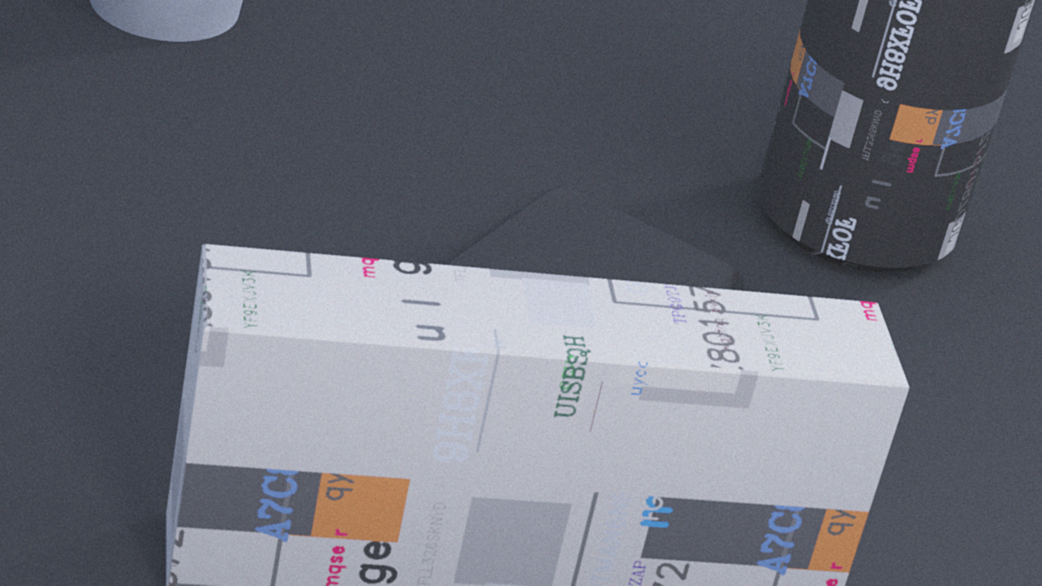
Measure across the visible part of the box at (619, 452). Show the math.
True size ≈ 18.4 cm
Endpoints: (179, 414), (880, 475)
Size in the image = √((880 - 179)² + (475 - 414)²) = 704 px
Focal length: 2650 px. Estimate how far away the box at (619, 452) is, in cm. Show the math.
Depth = focal length × true size / size in the image = 2650 × 18.4 / 704 = 69.3 cm
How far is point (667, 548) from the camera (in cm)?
70.5
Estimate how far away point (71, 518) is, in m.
0.720
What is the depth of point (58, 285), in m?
0.808
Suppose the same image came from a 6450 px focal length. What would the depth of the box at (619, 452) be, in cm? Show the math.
Depth = focal length × true size / size in the image = 6450 × 18.4 / 704 = 168.6 cm
